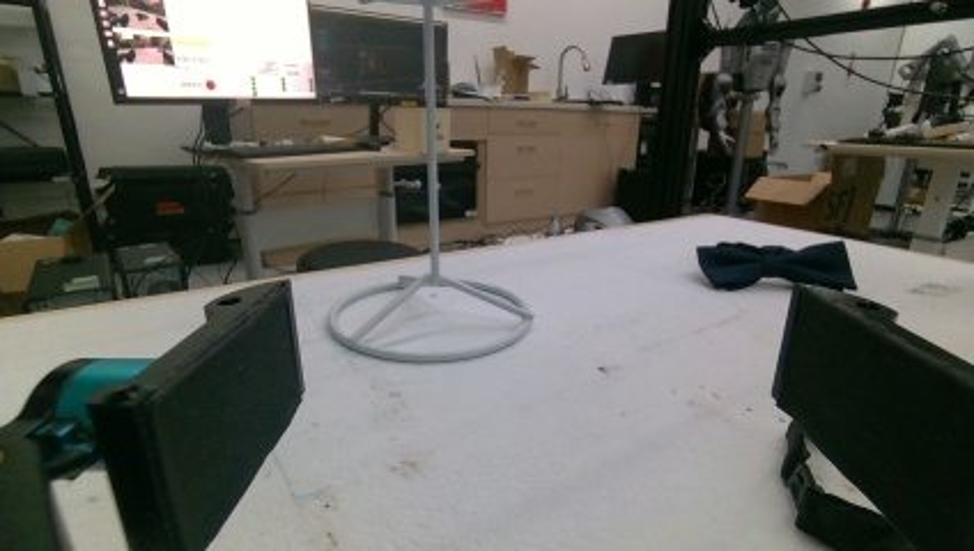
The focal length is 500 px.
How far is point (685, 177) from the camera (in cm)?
151.7
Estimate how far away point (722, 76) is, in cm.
320.6
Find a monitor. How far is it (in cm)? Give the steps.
Location: (191, 51)
Endpoints: (104, 51), (311, 51)
Apparent size = 311 - 104 = 207 px
Actual size: about 57.4 cm
Distance = focal length * actual size / apparent size = 500 * 57.4 / 207 = 138.6 cm
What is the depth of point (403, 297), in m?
0.351
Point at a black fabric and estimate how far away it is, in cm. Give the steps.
Location: (736, 262)
Endpoints: (702, 267), (849, 265)
Apparent size = sqrt((849 - 702)^2 + (267 - 265)^2) = 147 px
Actual size: about 12.0 cm
Distance = focal length * actual size / apparent size = 500 * 12.0 / 147 = 40.8 cm
